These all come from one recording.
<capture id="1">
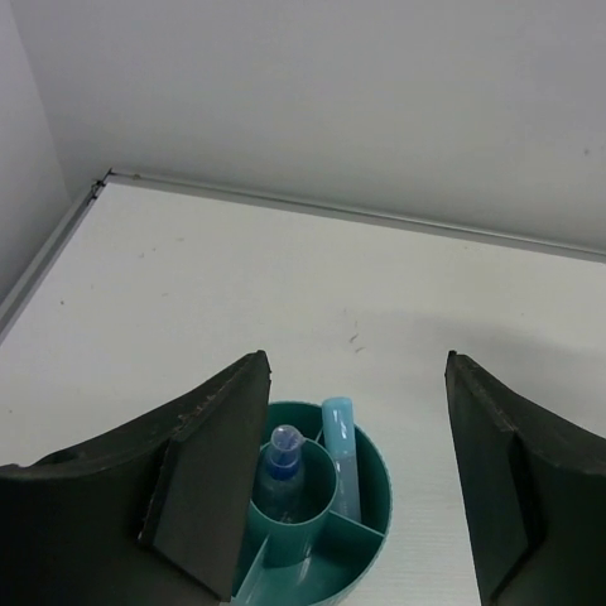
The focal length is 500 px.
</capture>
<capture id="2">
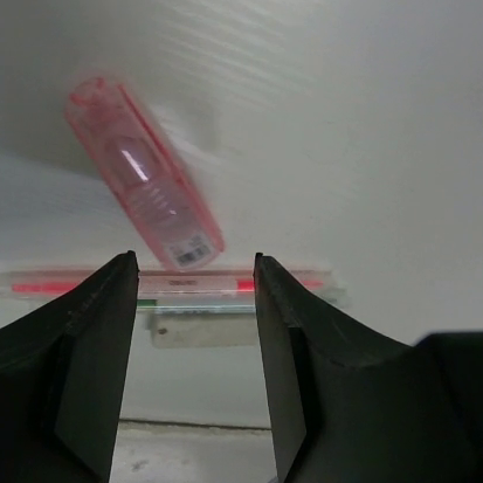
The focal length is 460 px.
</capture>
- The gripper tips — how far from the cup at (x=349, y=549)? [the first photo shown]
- 26.7 cm.
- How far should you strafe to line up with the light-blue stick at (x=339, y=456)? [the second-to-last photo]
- Left by 2.1 cm.
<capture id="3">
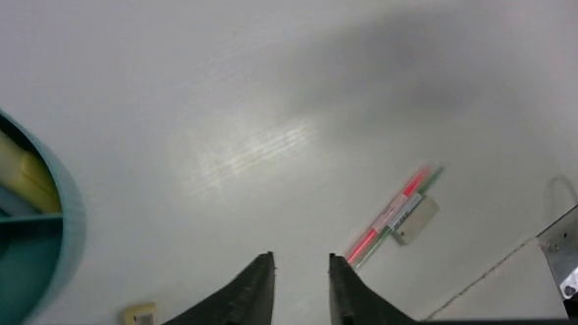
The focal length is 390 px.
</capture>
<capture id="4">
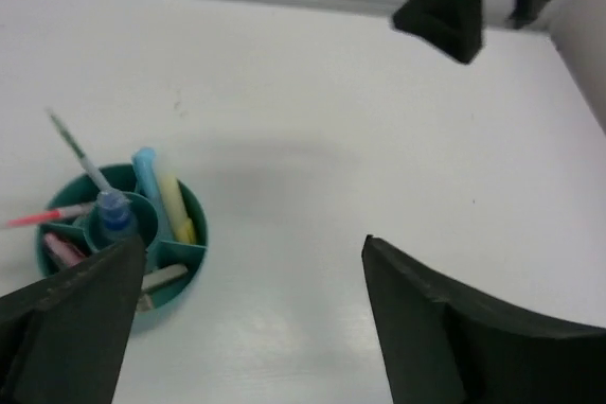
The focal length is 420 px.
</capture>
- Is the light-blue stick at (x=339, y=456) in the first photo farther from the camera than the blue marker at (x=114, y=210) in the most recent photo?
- Yep.
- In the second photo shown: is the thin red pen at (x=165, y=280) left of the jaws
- Yep.
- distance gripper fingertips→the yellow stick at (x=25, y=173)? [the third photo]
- 17.2 cm.
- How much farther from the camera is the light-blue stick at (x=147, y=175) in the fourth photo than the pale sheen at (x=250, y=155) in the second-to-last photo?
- 5.0 cm.
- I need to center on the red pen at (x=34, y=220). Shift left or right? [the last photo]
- Left.
